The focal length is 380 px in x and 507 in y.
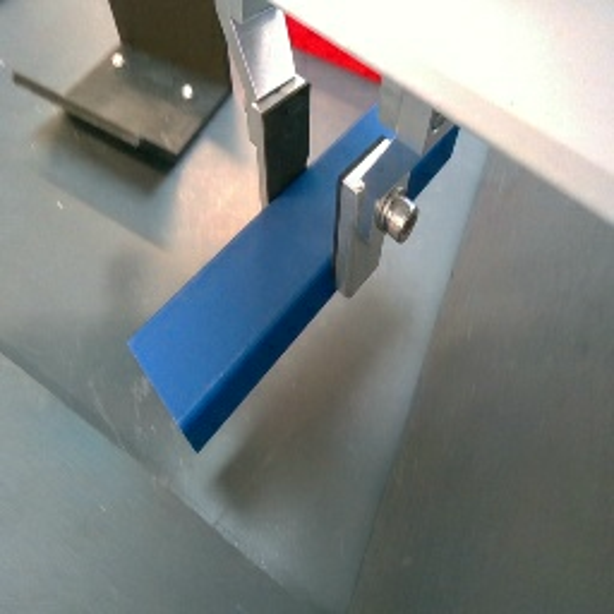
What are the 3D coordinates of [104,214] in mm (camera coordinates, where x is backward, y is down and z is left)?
(-263, -49, 139)

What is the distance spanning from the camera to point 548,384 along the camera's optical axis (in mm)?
145

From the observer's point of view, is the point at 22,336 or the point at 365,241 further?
the point at 22,336

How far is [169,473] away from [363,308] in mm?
129

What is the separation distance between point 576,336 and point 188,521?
0.17 meters

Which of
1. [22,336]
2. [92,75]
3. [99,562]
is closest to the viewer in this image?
[99,562]

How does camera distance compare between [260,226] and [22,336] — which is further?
[22,336]

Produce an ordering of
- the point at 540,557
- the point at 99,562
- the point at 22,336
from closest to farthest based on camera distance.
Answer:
1. the point at 540,557
2. the point at 99,562
3. the point at 22,336

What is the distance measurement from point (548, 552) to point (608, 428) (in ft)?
0.12

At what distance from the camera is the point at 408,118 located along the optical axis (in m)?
0.10

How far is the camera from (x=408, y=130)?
10.0cm

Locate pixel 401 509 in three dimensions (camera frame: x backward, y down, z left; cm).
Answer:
(-16.4, 6.7, -4.5)

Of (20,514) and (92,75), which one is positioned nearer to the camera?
(20,514)

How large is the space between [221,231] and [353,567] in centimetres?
17.3

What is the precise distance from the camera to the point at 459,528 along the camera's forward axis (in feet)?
0.46

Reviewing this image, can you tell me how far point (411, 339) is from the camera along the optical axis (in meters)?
0.22

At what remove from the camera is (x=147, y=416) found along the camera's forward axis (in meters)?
0.20

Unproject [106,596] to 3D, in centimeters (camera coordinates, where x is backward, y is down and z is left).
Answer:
(-13.0, 7.6, 6.8)

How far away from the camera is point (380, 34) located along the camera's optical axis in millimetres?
65

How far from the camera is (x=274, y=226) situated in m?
0.14

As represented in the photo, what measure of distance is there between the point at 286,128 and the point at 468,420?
0.394 ft

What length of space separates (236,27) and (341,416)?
0.476 feet

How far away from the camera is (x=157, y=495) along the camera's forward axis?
170mm
